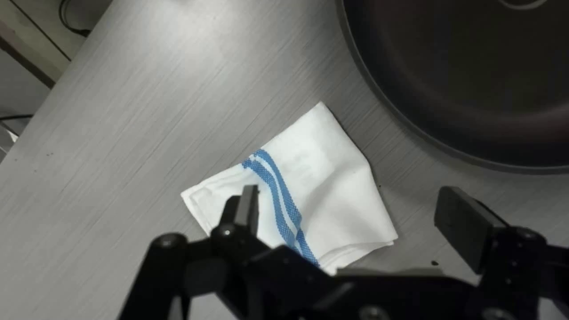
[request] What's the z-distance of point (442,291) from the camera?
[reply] approx. 91 millimetres
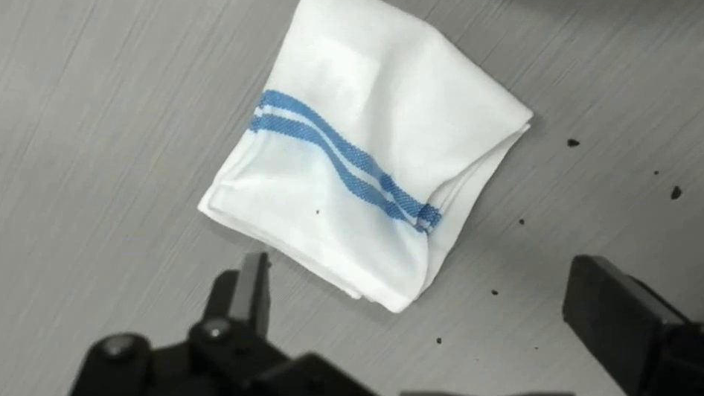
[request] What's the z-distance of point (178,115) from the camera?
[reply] approx. 338 millimetres
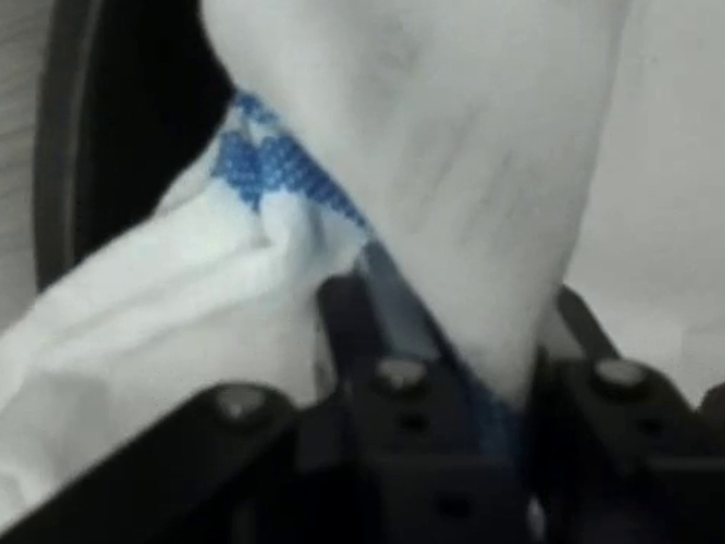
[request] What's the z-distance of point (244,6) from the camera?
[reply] approx. 154 millimetres
